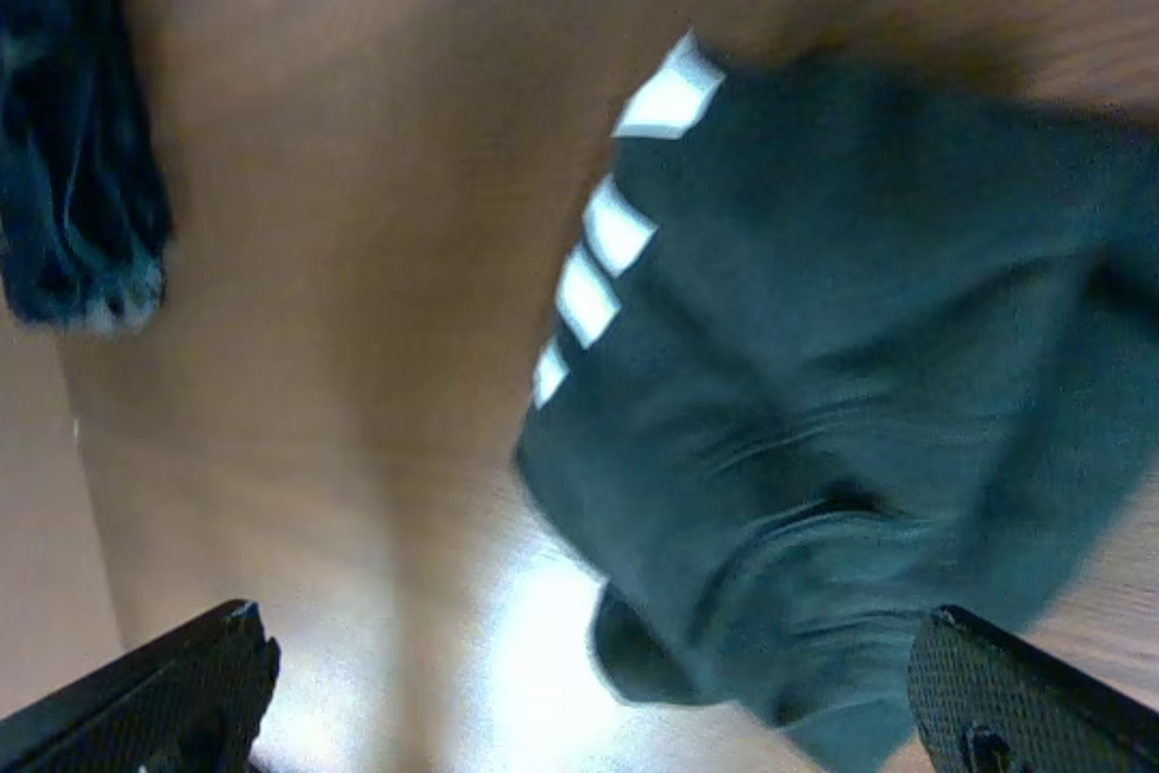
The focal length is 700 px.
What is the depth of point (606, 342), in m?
0.23
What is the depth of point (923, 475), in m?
0.18
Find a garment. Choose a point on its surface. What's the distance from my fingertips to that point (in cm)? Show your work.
Where the fingertips would meet: at (588, 640), depth: about 9.5 cm
Garment: at (876, 372), depth: about 18.1 cm
Forward = object depth - fingertip depth = 18.1 - 9.5 = 8.6 cm
Right of the fingertips: about 7.5 cm
Down from the fingertips: about -3.8 cm
Distance = sqrt(forward^2 + right^2 + down^2) = sqrt(8.6^2 + 7.5^2 + (-3.8)^2) = 12.0 cm
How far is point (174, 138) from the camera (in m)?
0.55
